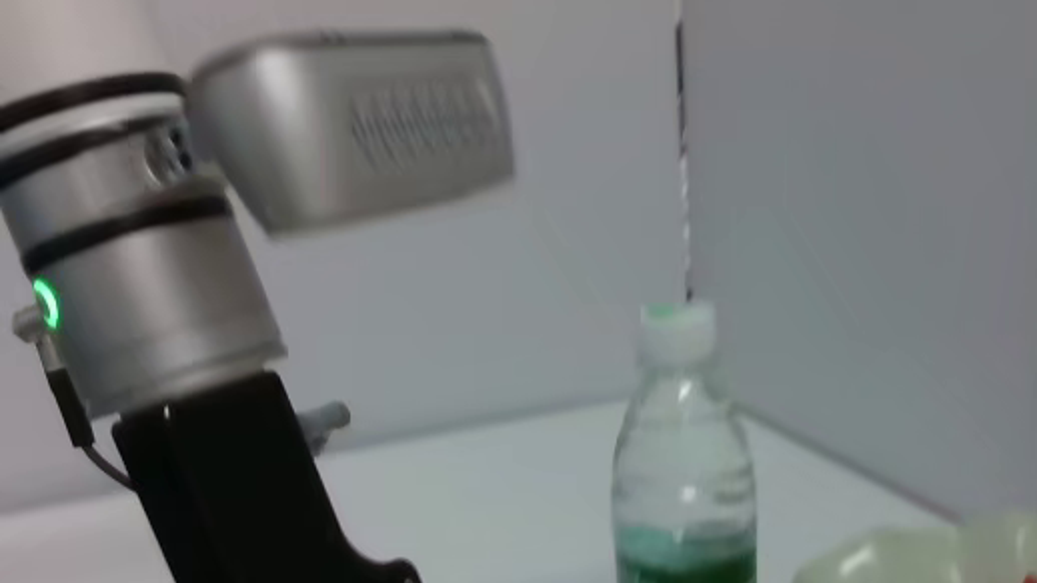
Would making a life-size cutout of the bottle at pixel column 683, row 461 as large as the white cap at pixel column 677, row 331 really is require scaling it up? No.
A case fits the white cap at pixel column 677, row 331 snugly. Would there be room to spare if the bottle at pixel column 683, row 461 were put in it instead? No.
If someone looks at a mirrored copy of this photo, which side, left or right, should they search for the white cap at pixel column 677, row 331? Left.
